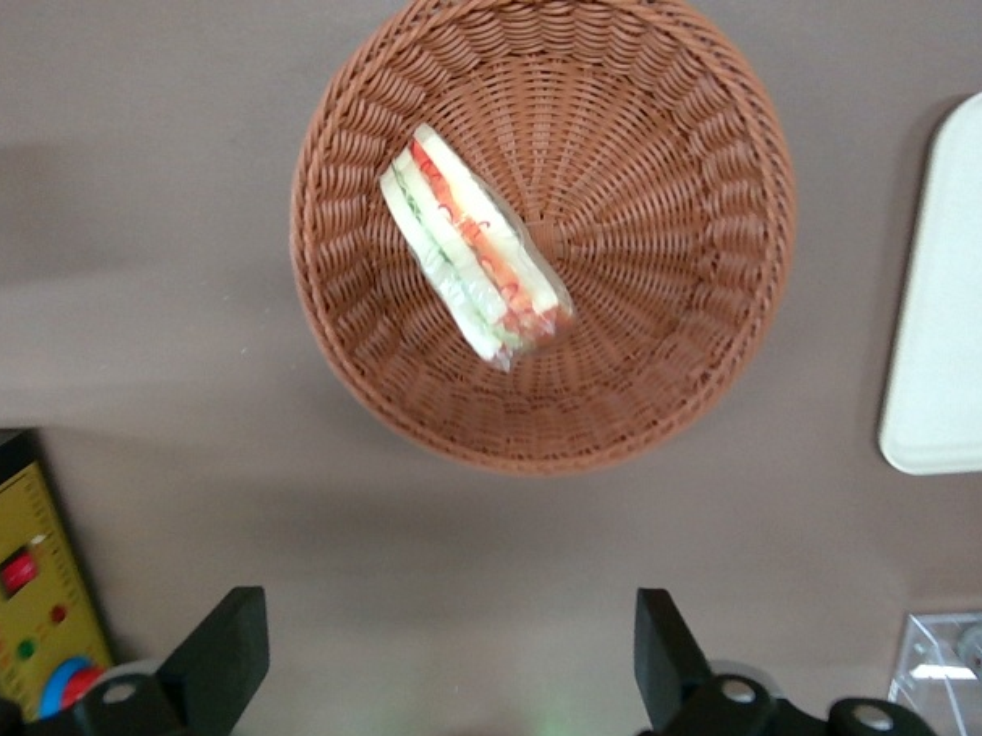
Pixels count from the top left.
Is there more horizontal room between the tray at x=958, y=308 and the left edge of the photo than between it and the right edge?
Yes

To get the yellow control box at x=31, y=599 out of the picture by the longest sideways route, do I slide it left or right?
Right

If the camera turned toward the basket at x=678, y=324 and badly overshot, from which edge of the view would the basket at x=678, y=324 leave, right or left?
Left

